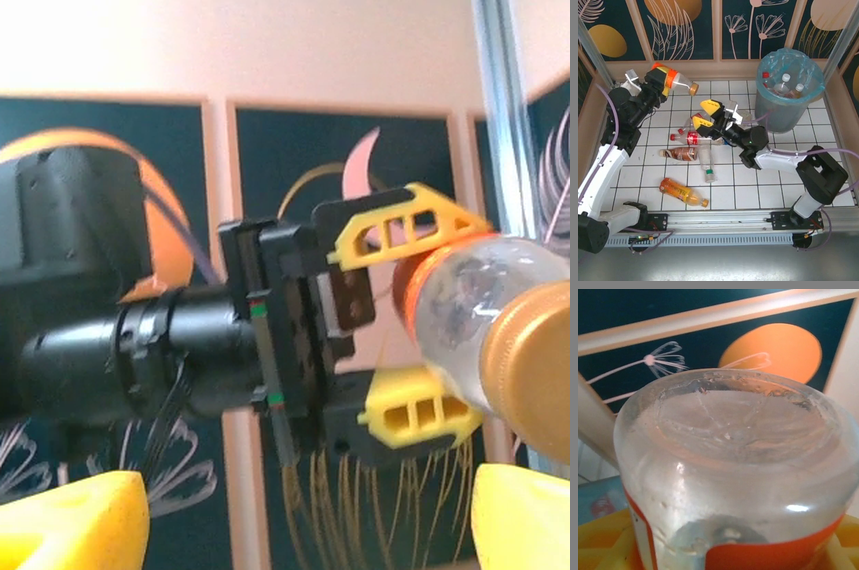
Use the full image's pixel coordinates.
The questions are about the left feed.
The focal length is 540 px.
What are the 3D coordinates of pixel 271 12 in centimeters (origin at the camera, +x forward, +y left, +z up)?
(72.9, 1.8, 36.3)

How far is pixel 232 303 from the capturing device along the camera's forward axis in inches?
8.56

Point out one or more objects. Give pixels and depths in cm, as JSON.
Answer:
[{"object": "gold-capped bottle", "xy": [543, 333], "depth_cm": 11.9}]

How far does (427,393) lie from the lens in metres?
0.196

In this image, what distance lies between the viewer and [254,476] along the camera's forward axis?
63.7cm

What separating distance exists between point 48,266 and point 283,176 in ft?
1.610

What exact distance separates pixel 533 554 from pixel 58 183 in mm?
225

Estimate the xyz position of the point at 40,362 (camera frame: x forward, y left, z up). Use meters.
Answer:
(0.234, 0.105, -0.033)

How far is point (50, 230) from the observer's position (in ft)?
0.770

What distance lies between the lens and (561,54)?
2.307ft

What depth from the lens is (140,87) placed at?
2.180ft

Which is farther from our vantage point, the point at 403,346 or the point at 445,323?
the point at 403,346

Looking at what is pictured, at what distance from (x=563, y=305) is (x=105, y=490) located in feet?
0.327

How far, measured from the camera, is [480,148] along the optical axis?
78.1 centimetres

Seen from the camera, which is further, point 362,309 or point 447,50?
point 447,50

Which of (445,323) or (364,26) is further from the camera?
(364,26)

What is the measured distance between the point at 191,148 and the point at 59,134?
0.494ft

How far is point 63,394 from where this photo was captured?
0.758 feet
